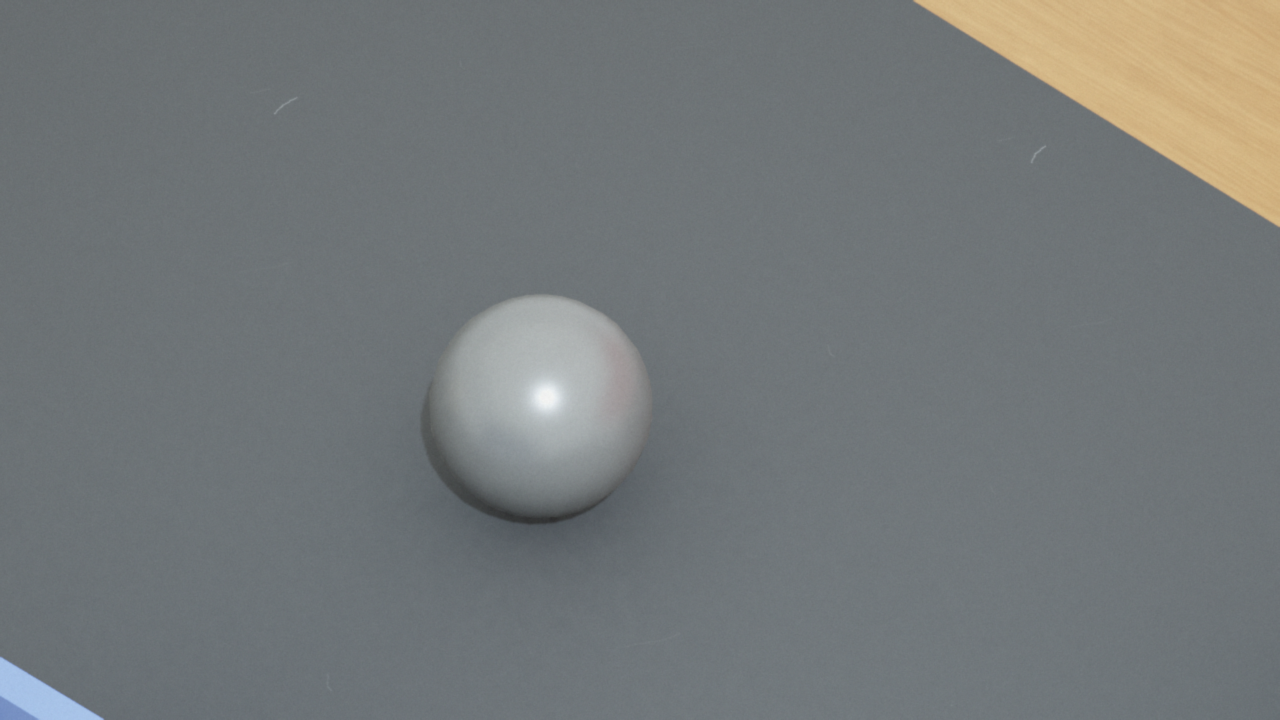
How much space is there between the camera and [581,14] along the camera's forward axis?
61.6 cm

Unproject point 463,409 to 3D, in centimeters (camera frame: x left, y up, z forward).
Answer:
(4.3, -1.2, 42.9)

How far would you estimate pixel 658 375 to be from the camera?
499 mm

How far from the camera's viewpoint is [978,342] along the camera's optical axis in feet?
1.681

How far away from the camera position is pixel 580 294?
52.1 cm

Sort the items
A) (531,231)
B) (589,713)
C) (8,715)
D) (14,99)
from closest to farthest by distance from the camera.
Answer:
1. (8,715)
2. (589,713)
3. (531,231)
4. (14,99)

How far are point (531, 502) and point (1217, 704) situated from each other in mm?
174

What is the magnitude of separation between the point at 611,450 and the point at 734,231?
13.0 cm

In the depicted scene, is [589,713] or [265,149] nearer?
[589,713]

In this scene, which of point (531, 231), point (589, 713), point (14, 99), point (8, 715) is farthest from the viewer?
point (14, 99)

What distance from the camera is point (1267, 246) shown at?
1.788 ft

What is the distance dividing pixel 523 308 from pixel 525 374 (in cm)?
2.1

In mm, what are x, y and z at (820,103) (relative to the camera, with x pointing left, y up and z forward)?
(-60, 85, 586)

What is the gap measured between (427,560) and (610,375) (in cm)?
7.0

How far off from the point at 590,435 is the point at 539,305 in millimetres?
36

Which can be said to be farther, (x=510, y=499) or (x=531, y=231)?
(x=531, y=231)

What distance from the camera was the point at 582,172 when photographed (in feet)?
1.832

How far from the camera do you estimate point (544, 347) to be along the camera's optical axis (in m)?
0.427

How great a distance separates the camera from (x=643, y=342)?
1.667 ft

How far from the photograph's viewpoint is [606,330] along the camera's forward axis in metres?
0.439

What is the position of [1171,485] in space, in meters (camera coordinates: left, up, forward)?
(-0.143, -0.034, 0.478)

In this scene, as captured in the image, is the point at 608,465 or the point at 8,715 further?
the point at 608,465

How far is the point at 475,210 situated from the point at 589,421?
0.453ft
